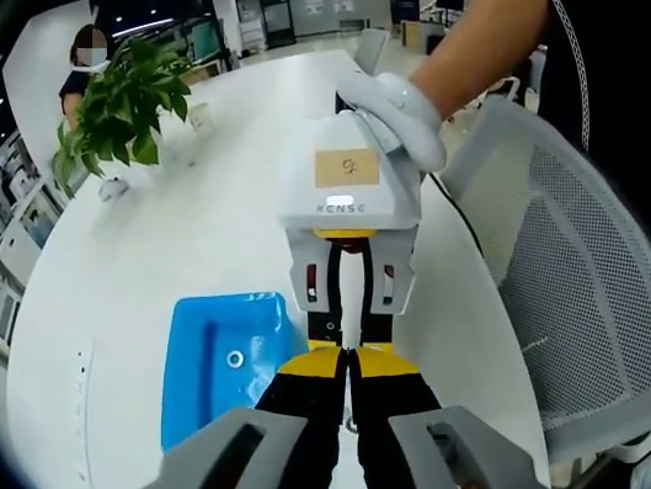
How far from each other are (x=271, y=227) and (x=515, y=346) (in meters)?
0.338

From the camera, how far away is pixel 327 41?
4.666 meters

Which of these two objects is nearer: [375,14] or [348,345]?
[348,345]

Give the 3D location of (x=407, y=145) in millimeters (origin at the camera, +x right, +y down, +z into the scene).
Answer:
(34, -41, 98)

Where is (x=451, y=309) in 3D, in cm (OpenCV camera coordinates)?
(13.0, 7.0, 24.4)

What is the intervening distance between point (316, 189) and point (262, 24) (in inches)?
271.16

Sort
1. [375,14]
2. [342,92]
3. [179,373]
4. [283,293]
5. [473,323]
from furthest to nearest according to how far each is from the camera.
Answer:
[375,14] → [283,293] → [473,323] → [179,373] → [342,92]

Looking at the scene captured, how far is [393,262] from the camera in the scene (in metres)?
0.165

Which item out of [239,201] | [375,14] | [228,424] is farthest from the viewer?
[375,14]

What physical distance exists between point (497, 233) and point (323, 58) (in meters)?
1.270

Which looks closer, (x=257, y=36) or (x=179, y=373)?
(x=179, y=373)

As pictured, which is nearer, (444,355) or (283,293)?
(444,355)

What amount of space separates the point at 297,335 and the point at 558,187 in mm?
339

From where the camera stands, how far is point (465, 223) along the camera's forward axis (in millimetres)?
312

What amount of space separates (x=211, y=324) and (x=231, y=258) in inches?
3.91

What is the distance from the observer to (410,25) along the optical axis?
3304 millimetres

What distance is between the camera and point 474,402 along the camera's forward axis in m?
0.179

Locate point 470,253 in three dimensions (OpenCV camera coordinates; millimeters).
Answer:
(175, 12, 281)

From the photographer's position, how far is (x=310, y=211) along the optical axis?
0.335 feet

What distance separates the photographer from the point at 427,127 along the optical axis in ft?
0.305

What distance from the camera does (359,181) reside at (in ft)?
0.324

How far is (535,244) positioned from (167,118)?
4.055ft

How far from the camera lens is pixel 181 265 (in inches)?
13.35
